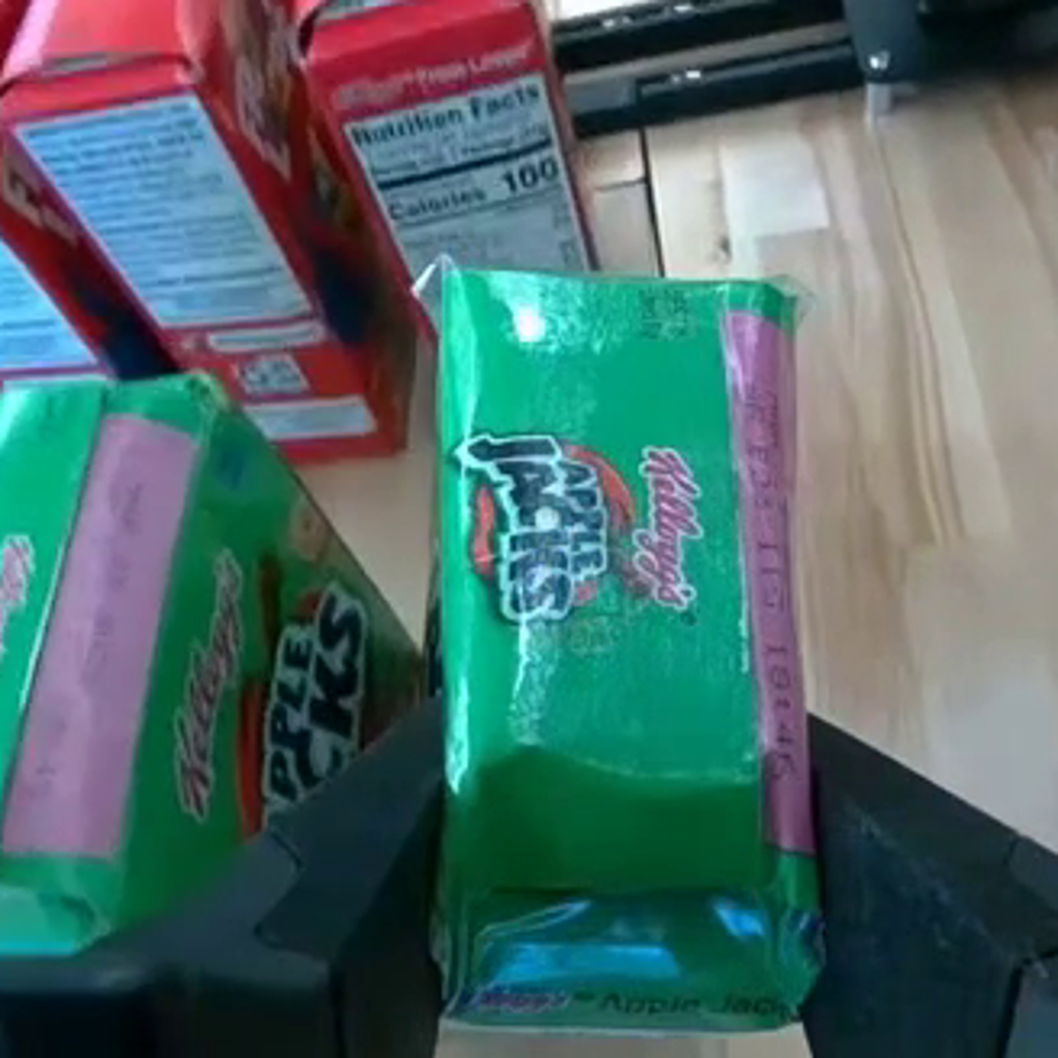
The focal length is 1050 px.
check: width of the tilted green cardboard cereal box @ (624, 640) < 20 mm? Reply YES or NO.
NO
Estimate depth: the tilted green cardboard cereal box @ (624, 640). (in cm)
9
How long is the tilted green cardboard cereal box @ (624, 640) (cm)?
7
